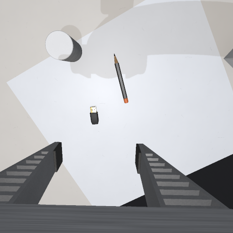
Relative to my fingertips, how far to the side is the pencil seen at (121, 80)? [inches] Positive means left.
-1.1
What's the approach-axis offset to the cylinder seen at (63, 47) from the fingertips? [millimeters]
135
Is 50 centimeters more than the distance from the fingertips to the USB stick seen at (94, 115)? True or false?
True
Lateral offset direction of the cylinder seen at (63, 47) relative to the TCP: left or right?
left
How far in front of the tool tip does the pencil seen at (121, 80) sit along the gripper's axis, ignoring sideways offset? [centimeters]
21.8
